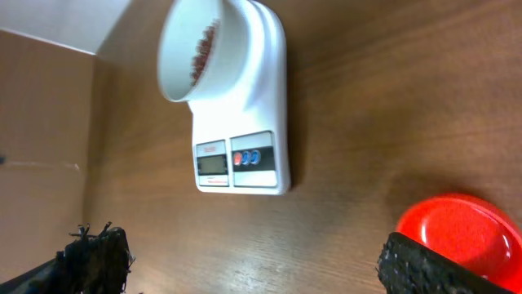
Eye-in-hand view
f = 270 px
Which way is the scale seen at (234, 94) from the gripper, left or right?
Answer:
Going by the photo, left.
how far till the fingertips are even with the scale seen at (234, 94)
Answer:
The scale seen at (234, 94): 20.0cm.
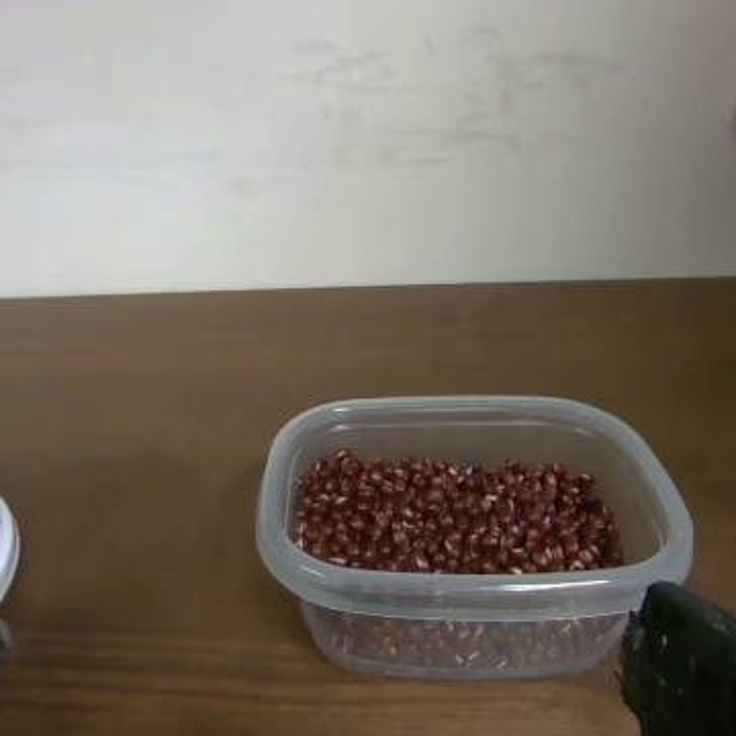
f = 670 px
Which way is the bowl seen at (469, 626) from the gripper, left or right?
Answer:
Going by the photo, right.
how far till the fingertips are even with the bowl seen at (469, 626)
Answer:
The bowl seen at (469, 626): 9.9cm.
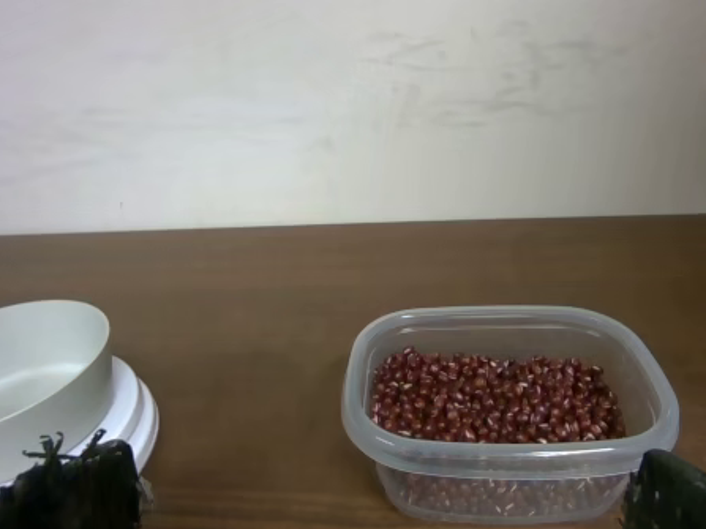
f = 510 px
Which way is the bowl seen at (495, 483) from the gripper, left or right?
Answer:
Going by the photo, right.
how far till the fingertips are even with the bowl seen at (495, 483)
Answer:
The bowl seen at (495, 483): 10.4cm.
